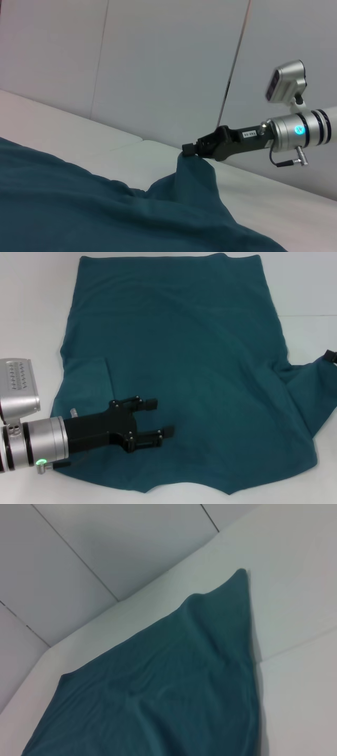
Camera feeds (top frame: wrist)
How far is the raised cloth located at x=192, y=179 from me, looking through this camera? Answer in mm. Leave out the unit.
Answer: 543
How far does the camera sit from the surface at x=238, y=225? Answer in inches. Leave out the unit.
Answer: 17.7
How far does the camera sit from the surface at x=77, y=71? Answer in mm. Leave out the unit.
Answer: 987
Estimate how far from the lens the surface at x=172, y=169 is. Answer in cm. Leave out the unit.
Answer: 70.3
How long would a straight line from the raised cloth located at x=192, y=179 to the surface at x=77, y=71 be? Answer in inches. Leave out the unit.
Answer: 23.7
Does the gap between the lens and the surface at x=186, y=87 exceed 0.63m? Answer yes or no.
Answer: yes
